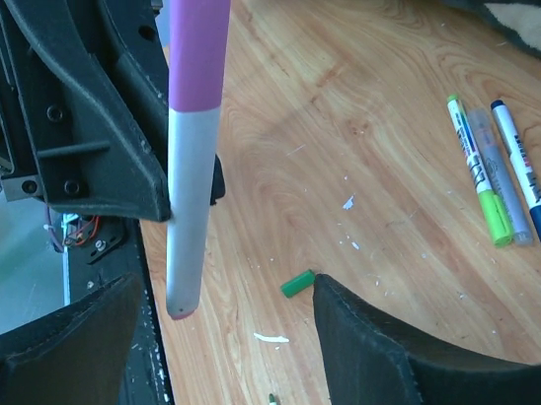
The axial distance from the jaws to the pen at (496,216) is 10 centimeters.
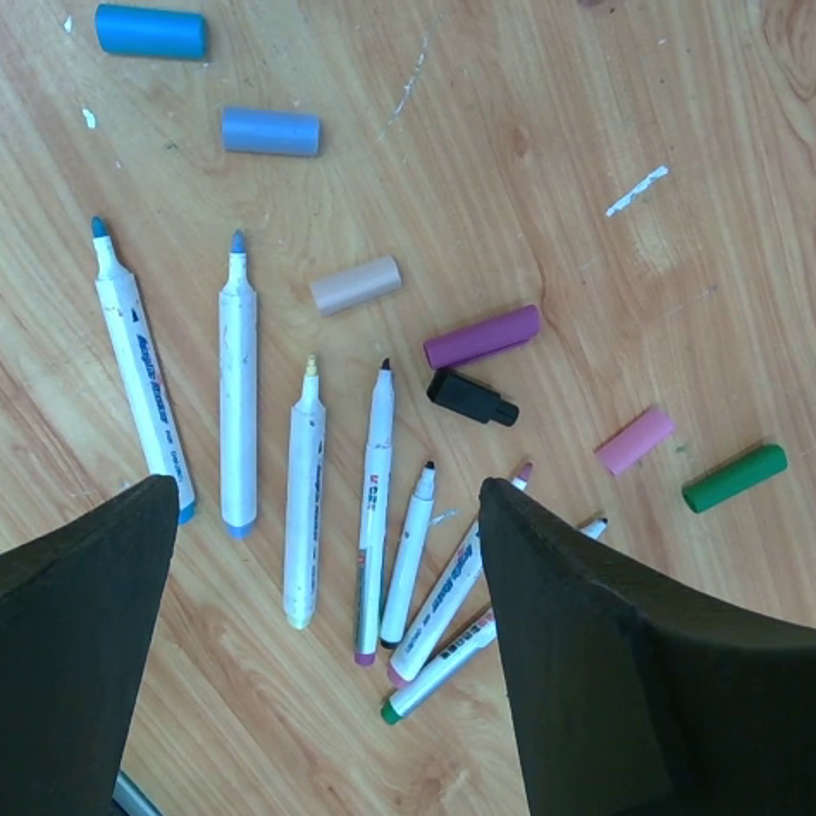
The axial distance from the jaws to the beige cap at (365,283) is 10 centimeters.
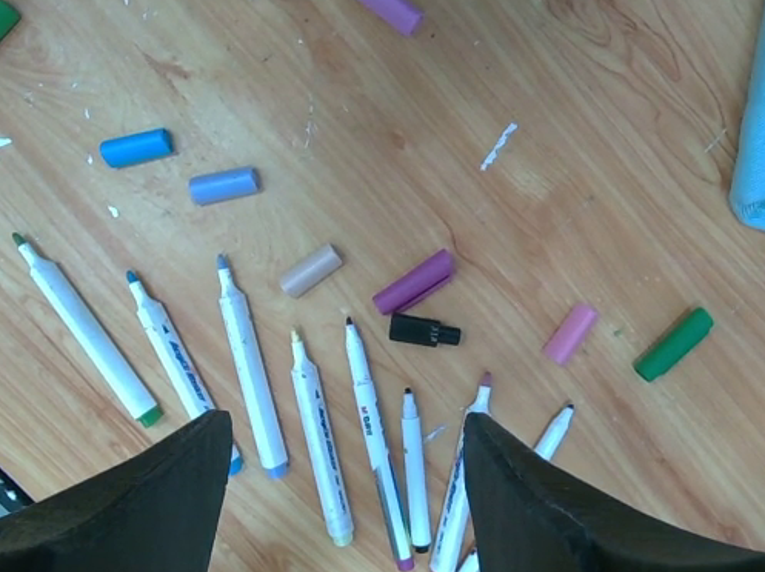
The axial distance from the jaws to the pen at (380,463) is 7 centimeters.
